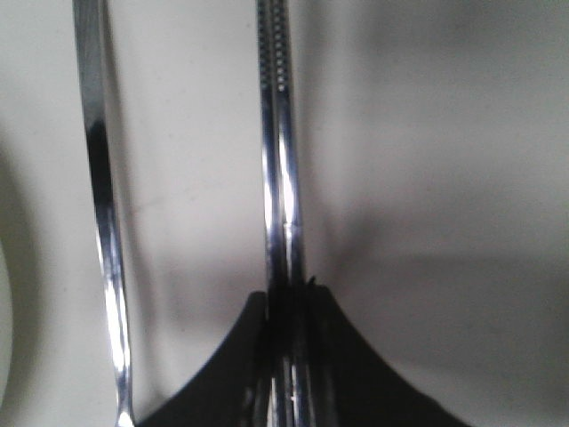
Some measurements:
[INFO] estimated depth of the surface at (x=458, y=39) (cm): 12
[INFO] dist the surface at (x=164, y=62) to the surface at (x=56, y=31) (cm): 4
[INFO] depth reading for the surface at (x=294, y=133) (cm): 13
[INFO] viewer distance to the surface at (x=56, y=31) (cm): 14
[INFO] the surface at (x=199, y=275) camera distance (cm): 14
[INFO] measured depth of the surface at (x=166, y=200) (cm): 14
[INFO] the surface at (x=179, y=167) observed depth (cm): 14
